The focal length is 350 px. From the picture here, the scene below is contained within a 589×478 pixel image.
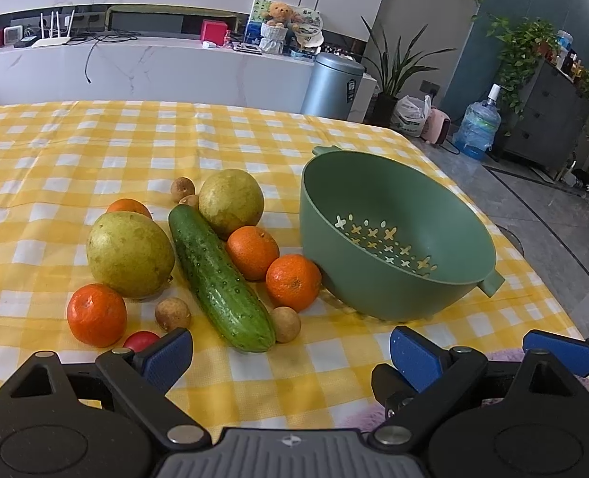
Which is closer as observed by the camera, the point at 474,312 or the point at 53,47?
the point at 474,312

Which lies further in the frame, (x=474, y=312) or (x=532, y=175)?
(x=532, y=175)

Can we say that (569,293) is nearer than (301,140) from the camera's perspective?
No

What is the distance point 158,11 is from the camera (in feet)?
5.007

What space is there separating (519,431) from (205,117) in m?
0.591

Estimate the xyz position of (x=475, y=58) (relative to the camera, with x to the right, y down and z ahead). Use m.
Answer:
(1.343, -1.352, 2.132)

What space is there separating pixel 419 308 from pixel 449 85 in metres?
2.573

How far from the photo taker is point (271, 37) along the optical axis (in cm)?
169.1

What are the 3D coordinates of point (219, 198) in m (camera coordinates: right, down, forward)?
(-0.066, -0.036, 0.306)

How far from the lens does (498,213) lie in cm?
170.6

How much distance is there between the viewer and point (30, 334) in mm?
200

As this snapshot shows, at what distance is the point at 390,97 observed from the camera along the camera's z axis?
6.705 feet

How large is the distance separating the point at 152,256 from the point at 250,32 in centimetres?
189.3

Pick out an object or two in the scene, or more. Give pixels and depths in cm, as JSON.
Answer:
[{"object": "counter", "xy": [29, 159], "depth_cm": 35.6}]

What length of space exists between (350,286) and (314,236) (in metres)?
0.048

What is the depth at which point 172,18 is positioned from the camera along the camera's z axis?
62.26 inches

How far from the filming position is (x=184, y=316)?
0.774 ft

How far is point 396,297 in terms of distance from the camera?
25.5cm
